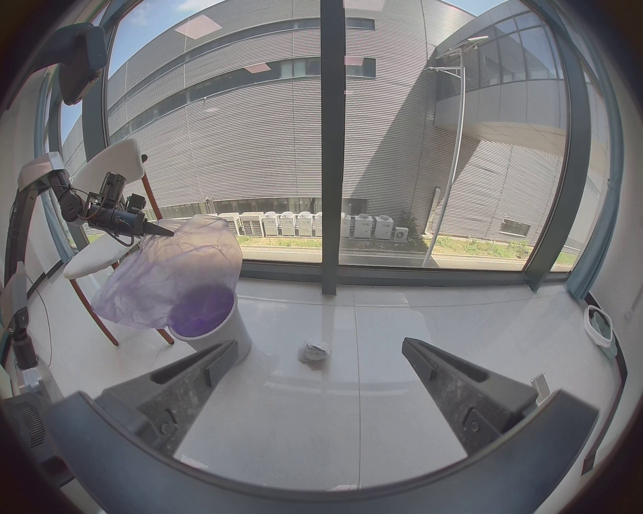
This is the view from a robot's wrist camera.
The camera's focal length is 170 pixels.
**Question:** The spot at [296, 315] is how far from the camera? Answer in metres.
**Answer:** 0.699 m or so.

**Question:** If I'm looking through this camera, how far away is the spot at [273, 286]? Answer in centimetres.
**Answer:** It's roughly 83.6 cm from the lens.

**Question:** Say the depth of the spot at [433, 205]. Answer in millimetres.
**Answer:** Somewhere near 672 mm.

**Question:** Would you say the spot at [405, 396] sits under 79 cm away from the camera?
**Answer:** Yes

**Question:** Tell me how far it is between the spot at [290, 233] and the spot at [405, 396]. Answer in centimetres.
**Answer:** Best guess: 79.6 cm.

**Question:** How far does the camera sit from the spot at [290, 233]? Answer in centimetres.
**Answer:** It's about 82.2 cm away.

